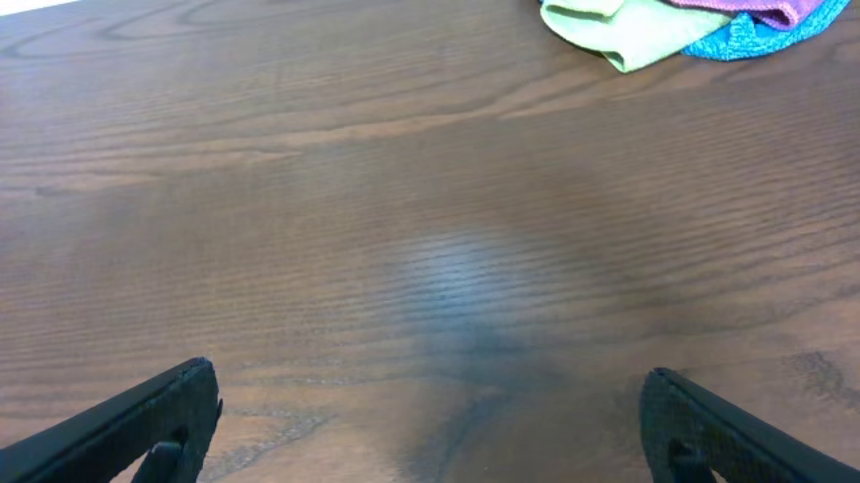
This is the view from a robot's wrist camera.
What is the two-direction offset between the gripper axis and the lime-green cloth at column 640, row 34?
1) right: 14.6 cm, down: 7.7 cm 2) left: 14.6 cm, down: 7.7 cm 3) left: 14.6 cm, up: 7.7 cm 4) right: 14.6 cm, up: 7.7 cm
4)

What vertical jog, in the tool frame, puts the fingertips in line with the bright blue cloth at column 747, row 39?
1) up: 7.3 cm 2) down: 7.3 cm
1)

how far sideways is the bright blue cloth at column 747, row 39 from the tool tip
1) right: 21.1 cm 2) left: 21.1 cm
1)

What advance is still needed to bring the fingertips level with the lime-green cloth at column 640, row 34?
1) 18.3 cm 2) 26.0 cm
2)

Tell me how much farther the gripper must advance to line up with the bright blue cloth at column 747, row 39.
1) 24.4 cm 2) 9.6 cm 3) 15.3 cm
1)

